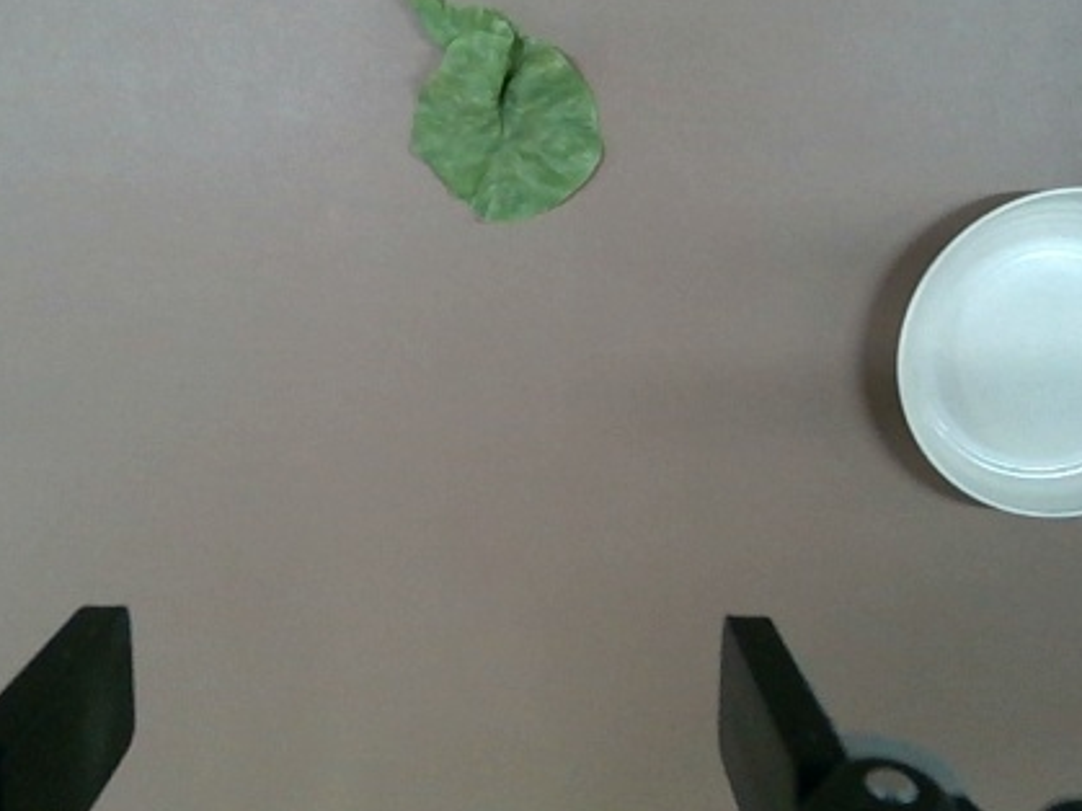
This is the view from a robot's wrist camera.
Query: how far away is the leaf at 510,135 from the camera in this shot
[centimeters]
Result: Around 59.7 centimeters.
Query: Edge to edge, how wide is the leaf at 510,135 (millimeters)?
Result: 106 millimeters
